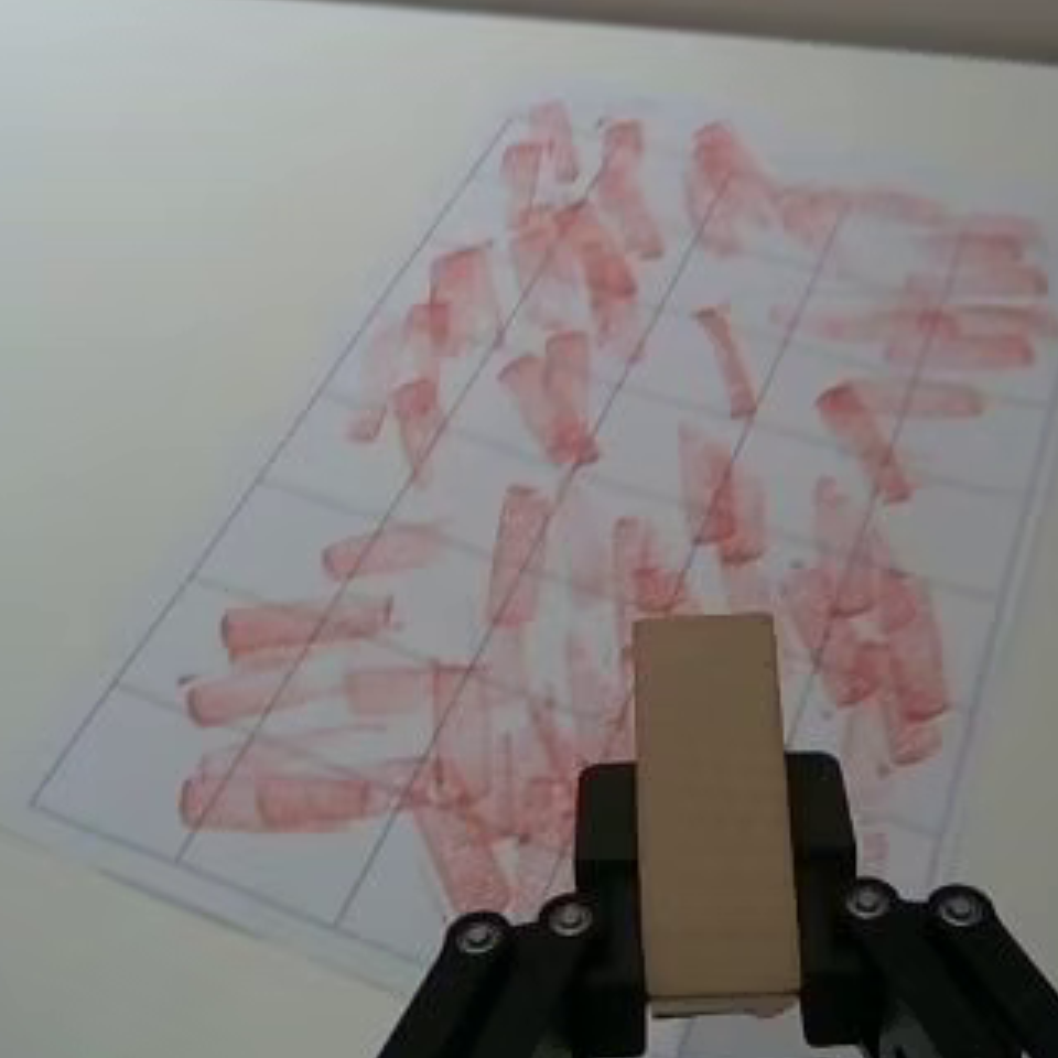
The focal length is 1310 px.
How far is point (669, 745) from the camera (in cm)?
14.7
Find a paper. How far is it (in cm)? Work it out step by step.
Position in the image: (682, 365)
Opposite edges: (256, 478), (995, 659)
Apparent size = √((995 − 256)² + (659 − 478)²) = 761 px
True size ≈ 19.2 cm
Depth = focal length × true size ÷ apparent size = 1310 × 19.2 ÷ 761 = 33.1 cm
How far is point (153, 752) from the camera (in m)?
0.29
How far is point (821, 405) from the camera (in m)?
0.36
